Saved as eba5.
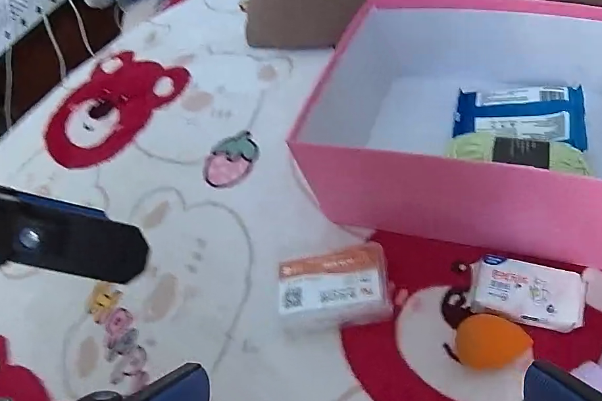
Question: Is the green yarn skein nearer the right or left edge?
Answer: right

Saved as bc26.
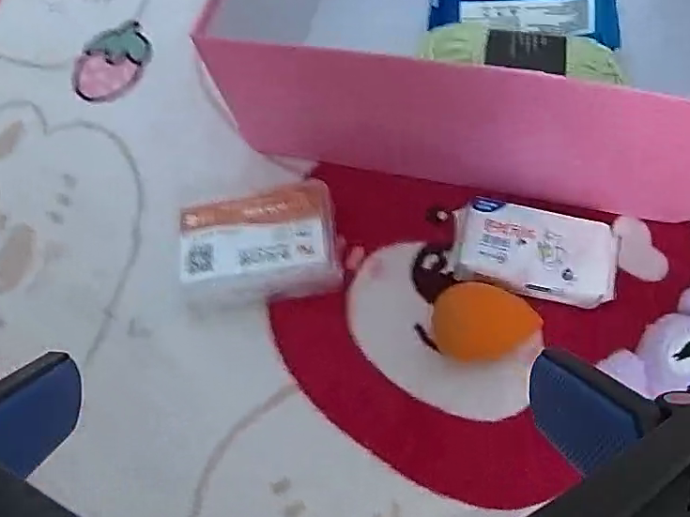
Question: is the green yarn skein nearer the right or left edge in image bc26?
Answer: right

